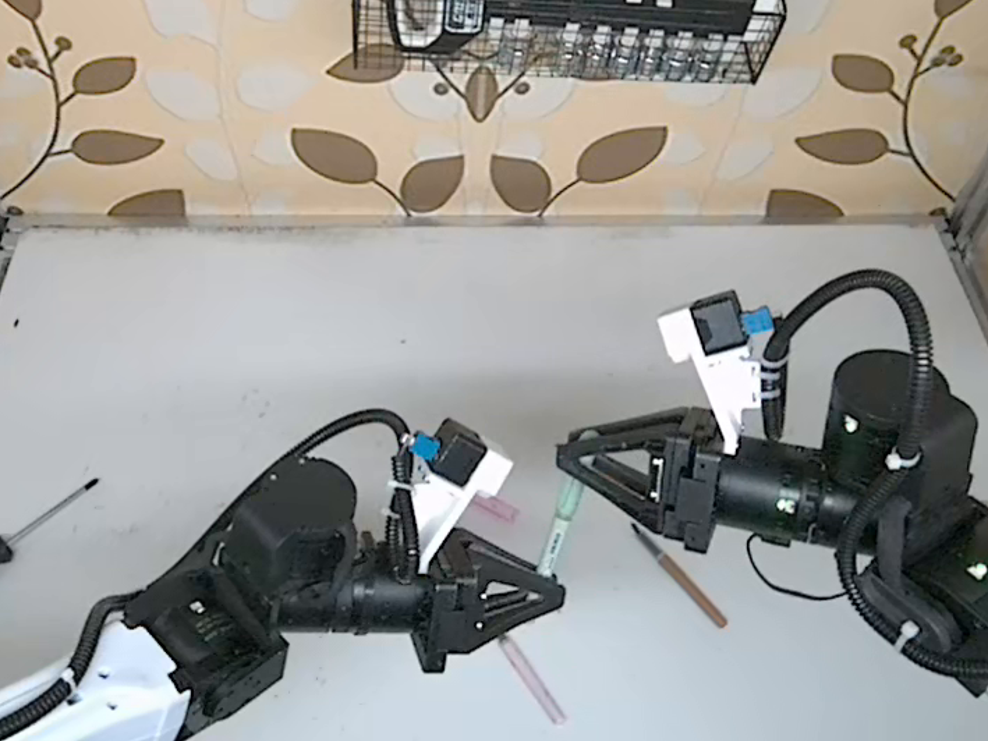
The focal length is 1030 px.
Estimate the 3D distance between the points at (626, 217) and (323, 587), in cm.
74.4
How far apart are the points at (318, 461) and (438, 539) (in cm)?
9.4
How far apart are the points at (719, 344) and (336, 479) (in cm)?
23.8
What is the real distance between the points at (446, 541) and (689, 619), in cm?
37.9
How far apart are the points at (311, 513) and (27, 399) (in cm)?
61.0
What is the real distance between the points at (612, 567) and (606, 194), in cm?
48.3
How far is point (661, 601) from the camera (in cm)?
92.8
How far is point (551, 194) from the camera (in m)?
1.236
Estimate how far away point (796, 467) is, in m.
0.595
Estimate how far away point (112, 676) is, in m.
0.543
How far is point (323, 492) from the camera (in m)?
0.591
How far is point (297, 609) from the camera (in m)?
0.627
